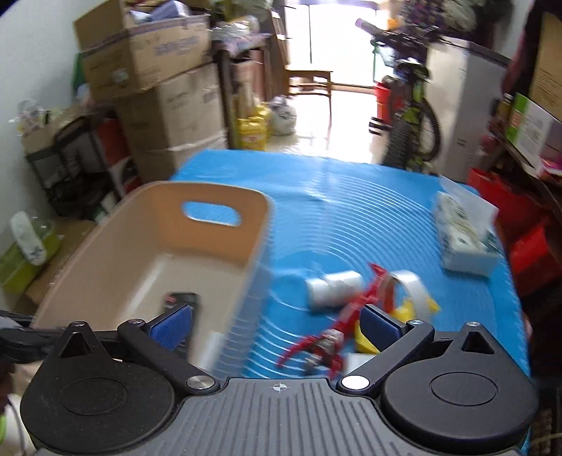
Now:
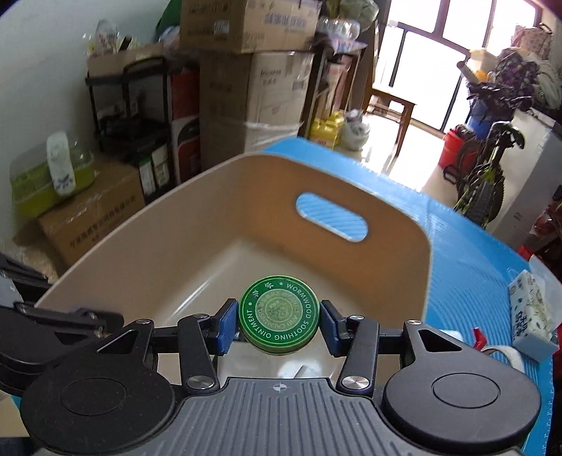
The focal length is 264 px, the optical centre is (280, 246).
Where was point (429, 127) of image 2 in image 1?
[357, 87]
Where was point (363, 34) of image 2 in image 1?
[265, 24]
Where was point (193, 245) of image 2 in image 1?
[123, 269]
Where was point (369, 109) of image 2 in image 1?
[294, 91]
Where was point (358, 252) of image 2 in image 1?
[243, 232]
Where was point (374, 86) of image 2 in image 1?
[290, 68]
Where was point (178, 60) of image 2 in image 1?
[98, 113]
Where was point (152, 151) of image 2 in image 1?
[100, 201]
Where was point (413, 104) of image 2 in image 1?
[330, 72]
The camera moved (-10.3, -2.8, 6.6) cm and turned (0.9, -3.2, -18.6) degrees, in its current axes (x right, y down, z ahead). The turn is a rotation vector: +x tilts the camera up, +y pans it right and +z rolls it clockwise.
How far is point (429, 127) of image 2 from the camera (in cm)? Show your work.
In image 1: (357, 87)
Lens distortion: too large to triangulate
Depth by eye ≈ 233.9 cm
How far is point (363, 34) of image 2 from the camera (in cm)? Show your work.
In image 1: (265, 24)
Lens distortion: too large to triangulate
Depth by eye ≈ 121.8 cm
